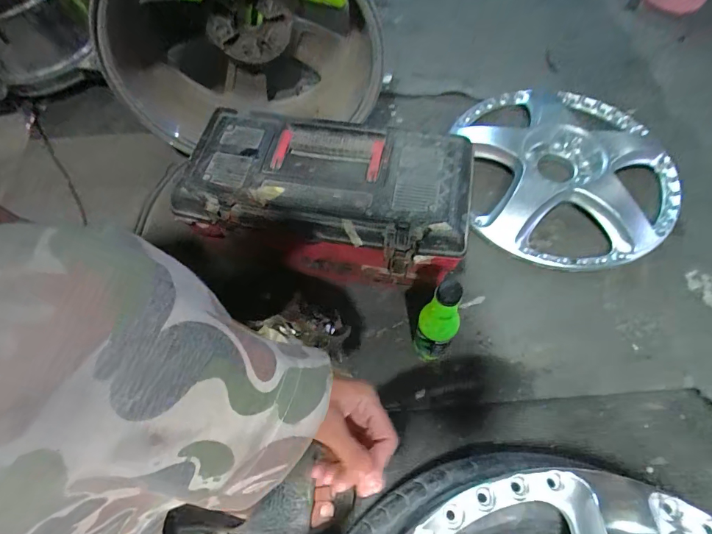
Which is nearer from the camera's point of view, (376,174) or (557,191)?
(376,174)

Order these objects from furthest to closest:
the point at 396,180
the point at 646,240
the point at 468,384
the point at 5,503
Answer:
1. the point at 646,240
2. the point at 468,384
3. the point at 396,180
4. the point at 5,503

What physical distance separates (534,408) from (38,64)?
47.76 inches

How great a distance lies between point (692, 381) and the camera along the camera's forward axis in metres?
0.616

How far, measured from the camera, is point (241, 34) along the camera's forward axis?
77.4cm

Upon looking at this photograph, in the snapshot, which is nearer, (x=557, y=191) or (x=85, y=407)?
(x=85, y=407)

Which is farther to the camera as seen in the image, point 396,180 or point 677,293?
point 677,293

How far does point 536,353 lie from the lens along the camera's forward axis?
2.127 ft

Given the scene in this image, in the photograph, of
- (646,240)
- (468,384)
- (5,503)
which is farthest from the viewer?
(646,240)

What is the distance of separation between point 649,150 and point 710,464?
0.549 m

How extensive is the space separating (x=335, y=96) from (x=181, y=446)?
87.0 centimetres

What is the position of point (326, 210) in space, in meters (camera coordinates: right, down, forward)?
(-0.040, -0.076, 0.551)

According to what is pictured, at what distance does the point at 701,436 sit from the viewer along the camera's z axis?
578 millimetres

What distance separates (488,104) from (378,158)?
1.450ft

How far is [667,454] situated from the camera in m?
0.571

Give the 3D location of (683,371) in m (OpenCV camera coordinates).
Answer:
(0.501, 0.159, 0.624)

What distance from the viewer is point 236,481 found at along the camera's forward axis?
15.5 centimetres

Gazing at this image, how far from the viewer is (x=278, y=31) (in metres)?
0.751

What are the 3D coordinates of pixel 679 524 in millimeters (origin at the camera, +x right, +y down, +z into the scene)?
(279, 223, 353)

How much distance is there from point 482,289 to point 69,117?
3.365ft

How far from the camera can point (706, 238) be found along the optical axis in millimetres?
729

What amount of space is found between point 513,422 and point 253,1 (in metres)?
0.813

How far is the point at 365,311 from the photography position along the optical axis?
71.1 centimetres
